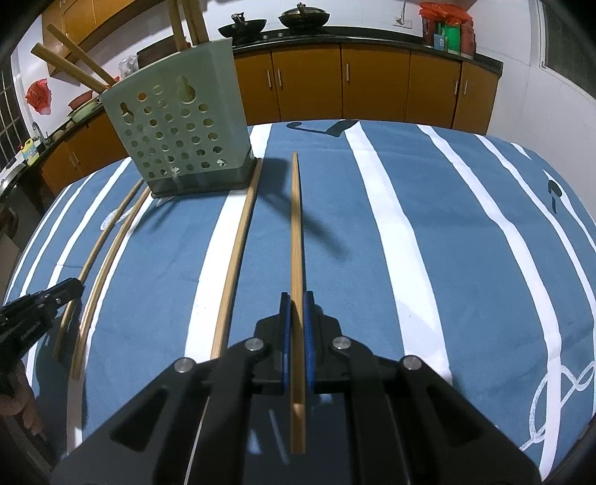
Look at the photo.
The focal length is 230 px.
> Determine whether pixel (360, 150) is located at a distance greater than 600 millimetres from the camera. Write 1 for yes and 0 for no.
0
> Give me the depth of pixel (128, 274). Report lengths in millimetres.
Roughly 164 millimetres.
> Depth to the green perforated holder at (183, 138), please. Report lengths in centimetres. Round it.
17 centimetres.
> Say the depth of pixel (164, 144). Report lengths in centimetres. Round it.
Approximately 18 centimetres.
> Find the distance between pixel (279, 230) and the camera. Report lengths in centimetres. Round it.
Maybe 18 centimetres.
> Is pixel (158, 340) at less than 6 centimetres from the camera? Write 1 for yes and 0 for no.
0
